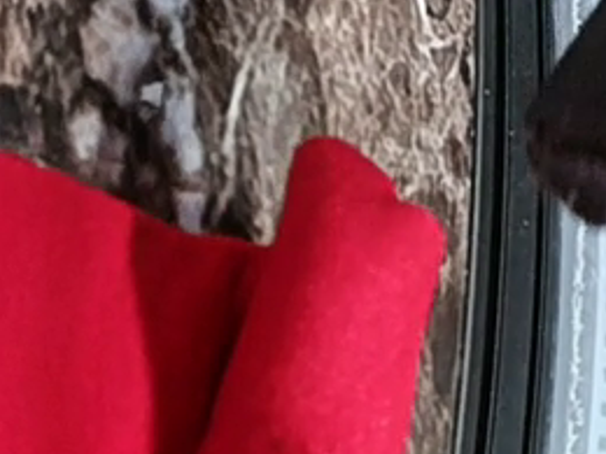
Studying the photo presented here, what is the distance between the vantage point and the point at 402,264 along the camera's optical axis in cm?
8.7

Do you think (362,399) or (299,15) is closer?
(362,399)

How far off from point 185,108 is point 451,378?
85mm

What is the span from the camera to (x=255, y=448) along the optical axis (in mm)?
77

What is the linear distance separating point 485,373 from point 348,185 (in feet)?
0.332

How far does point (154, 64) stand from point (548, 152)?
4.8 centimetres

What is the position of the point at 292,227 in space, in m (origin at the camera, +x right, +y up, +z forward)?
(-0.001, 0.000, 0.084)

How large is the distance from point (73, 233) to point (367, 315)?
31 millimetres

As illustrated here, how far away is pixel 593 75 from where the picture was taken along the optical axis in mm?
78

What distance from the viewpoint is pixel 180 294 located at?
87 millimetres

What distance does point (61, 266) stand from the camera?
75 millimetres

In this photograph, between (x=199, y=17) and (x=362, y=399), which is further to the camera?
(x=199, y=17)

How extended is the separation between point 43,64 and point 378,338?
4.6 cm

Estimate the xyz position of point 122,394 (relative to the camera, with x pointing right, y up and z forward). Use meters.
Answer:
(-0.018, -0.017, 0.078)

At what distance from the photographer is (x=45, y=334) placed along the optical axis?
7.2 cm

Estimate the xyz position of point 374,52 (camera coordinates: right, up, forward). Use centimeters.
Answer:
(1.3, 3.1, 13.9)

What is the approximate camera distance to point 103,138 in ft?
0.288

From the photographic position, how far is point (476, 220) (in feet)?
0.556

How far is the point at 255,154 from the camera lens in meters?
0.110
